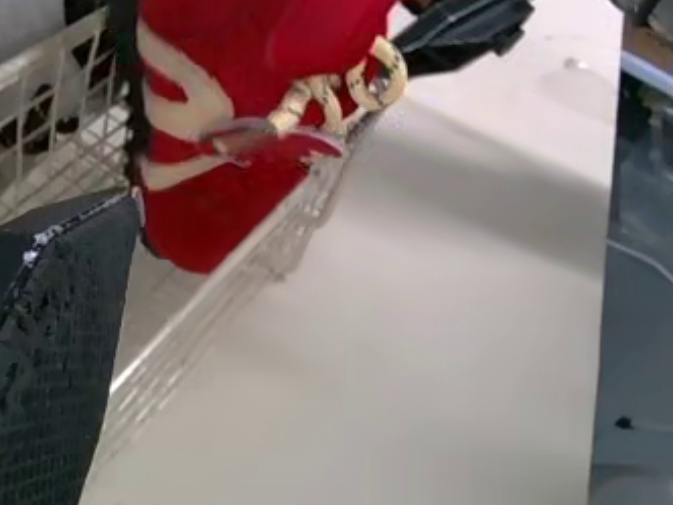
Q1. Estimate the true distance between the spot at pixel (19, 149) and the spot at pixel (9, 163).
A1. 0.5 centimetres

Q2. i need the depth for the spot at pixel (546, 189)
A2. 46.2 centimetres

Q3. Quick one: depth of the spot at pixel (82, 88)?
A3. 22.7 centimetres

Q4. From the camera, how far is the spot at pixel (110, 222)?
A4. 9.0 centimetres

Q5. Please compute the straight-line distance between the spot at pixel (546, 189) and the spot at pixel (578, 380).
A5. 12.5 centimetres

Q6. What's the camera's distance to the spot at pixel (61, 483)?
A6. 7.8 centimetres

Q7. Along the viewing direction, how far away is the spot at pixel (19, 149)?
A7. 22.6 centimetres

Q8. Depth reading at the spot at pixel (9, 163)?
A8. 22.8 centimetres

